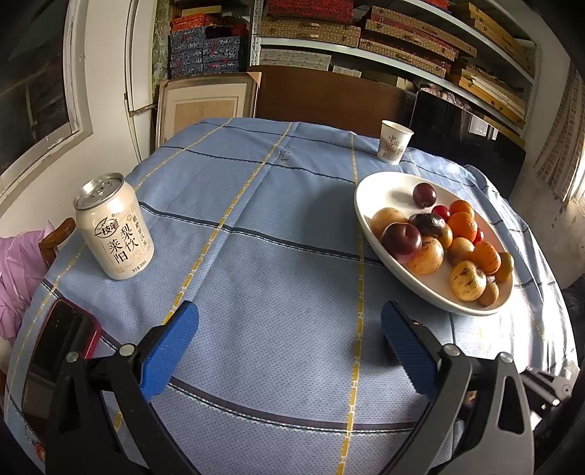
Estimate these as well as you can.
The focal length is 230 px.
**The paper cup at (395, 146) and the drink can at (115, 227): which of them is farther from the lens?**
the paper cup

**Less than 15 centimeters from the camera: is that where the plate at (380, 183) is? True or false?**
false

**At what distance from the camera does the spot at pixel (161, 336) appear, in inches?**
3.0 inches

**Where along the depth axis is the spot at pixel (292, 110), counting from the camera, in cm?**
111.9 centimeters

